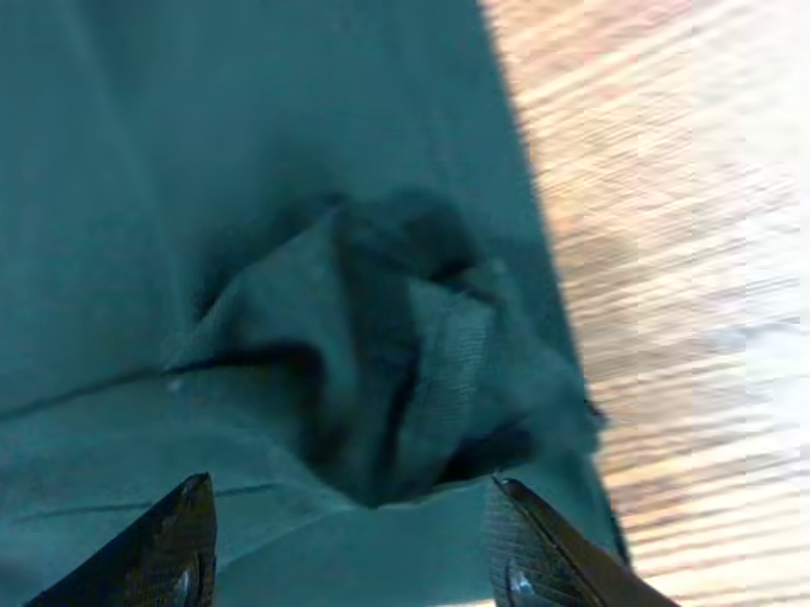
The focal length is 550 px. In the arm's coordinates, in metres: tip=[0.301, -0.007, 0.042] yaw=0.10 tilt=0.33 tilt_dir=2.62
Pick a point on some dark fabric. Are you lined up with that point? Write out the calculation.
Dark fabric: at (156, 300)
Where the gripper would land: (413, 396)
Gap right in the image ≈ -0.078 m
Gap up in the image ≈ 0.018 m
Image right, in the arm's axes = (cos(yaw), sin(yaw)) = (cos(0.10), sin(0.10)) = (0.995, 0.100)
Image up, in the arm's axes = (-sin(yaw), cos(yaw)) = (-0.100, 0.995)
Move = gap right * image right + gap up * image up = -0.078 * (0.995, 0.100) + 0.018 * (-0.100, 0.995) = (-0.079, 0.010) m
New position = tip + move = (0.301, -0.007) + (-0.079, 0.010) = (0.222, 0.003) m
Distance to move = sqrt((-0.079)^2 + 0.010^2) = 0.080 m
Lined up (within 0.02 m)? 0.080 >= 0.02, so no
